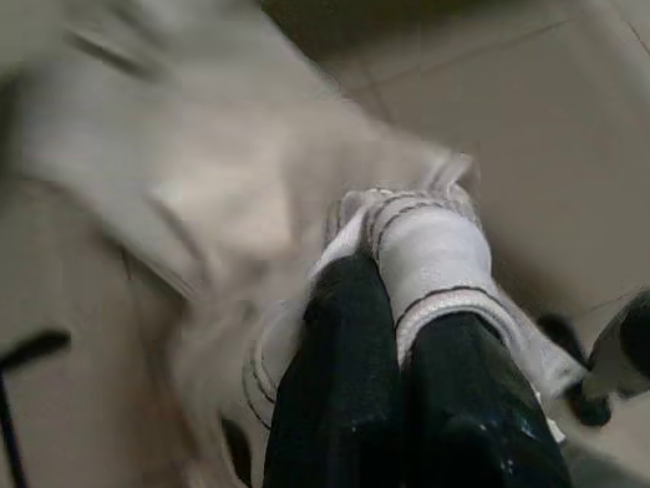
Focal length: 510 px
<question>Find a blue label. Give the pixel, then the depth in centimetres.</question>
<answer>not visible</answer>
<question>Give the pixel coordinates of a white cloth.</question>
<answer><436, 252></answer>
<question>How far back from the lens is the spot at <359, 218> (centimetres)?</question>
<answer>about 11 cm</answer>
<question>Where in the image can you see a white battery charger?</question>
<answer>not in this picture</answer>
